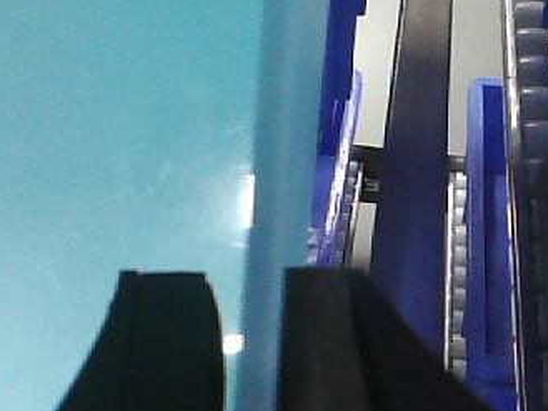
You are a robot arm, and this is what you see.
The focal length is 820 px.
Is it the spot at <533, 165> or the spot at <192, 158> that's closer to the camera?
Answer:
spot at <192, 158>
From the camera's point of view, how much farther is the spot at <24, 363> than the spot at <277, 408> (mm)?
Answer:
114
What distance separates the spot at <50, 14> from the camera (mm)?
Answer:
209
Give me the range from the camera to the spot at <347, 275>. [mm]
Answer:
114
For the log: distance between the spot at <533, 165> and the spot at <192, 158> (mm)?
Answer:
381
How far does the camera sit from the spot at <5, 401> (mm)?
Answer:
200
